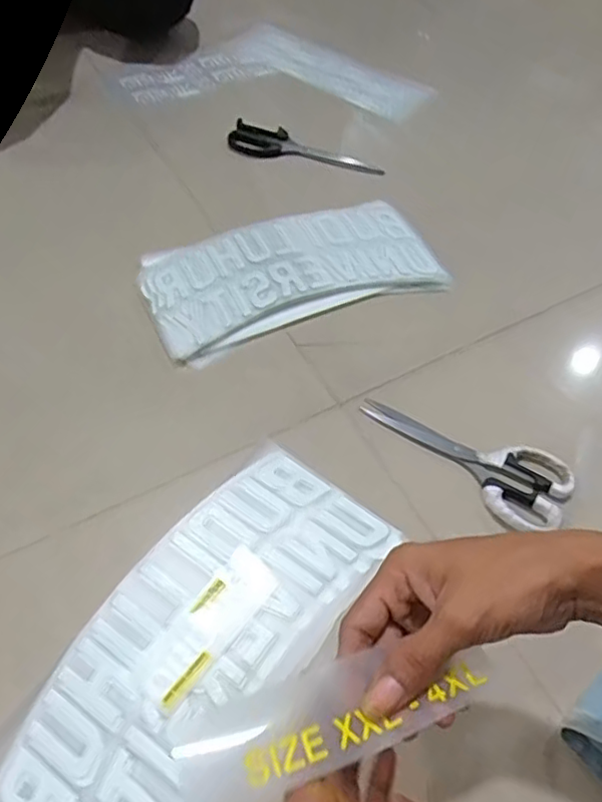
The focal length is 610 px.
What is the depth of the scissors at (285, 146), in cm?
77.7
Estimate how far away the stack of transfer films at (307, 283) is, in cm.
65.8
